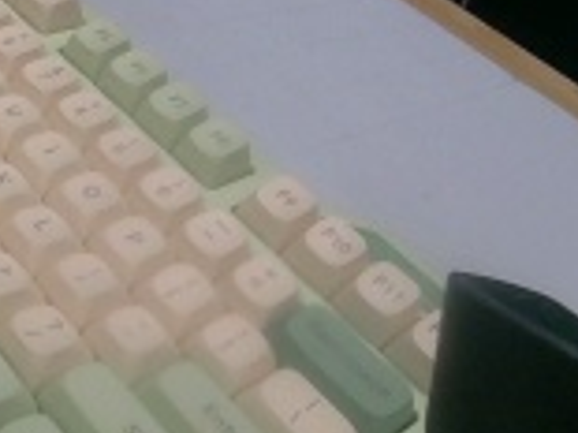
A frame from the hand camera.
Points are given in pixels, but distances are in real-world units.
The segment joining pixel <404, 110> and pixel <229, 57> has a length of 3.3 inches.
Of pixel <378, 80> and pixel <330, 278>, the one farther from the camera is pixel <378, 80>.
The camera's distance to pixel <404, 110> comes out to 15.3 inches.
The distance between the lens and pixel <229, 57> is 14.5 inches.
Going straight from pixel <221, 61> to pixel <378, 80> covers 3.2 inches.
Looking through the camera, pixel <210, 229> is about 8.3 inches away.
Along the camera's viewing axis, pixel <221, 61> is 14.3 inches out.
The camera depth at pixel <374, 136> is 14.2 inches.
